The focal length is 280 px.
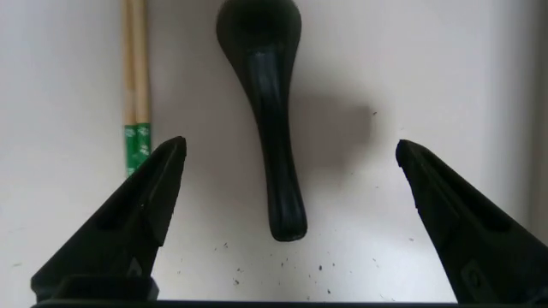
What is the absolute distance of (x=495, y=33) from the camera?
0.521 feet

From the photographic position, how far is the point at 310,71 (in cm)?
16.6

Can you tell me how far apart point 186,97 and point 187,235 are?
8.6 cm

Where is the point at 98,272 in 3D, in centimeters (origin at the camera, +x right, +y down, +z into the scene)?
(-4.2, 2.9, 6.7)

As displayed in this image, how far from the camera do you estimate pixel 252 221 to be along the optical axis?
0.17 meters

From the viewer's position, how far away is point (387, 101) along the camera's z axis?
0.17 metres

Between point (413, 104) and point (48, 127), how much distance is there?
0.720ft

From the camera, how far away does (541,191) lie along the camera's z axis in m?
0.15

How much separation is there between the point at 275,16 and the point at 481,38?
121mm

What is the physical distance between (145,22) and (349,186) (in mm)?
157

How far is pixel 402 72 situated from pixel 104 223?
166 millimetres

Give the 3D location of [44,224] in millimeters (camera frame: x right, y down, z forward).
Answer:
(-139, 44, 170)

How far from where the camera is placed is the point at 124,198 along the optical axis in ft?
0.28

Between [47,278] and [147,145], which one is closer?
[47,278]

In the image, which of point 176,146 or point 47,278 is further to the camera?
point 176,146

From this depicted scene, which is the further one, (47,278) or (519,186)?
(519,186)

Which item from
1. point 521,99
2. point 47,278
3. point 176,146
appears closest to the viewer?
point 47,278

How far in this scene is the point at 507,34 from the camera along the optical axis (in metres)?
0.16

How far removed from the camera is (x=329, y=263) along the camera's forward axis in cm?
17.7

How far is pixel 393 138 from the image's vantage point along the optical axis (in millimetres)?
169

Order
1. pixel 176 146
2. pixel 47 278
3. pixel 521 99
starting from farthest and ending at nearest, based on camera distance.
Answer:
1. pixel 521 99
2. pixel 176 146
3. pixel 47 278

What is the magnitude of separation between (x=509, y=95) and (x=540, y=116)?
0.02 meters

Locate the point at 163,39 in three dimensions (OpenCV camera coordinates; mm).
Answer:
(-65, -67, 166)
